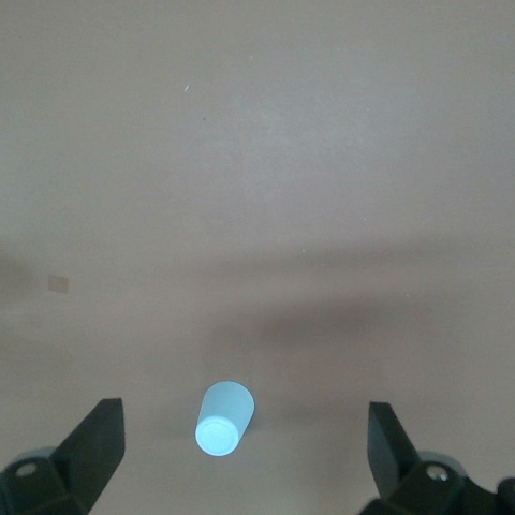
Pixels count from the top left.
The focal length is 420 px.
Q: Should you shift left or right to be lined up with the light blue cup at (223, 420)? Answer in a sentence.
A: In the photo, the light blue cup at (223, 420) is found to the left of the gripper.
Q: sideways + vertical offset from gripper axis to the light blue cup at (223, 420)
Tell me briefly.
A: The gripper should go 5.4 cm left and 18.5 cm down.
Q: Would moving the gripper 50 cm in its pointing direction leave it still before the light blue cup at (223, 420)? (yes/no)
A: No
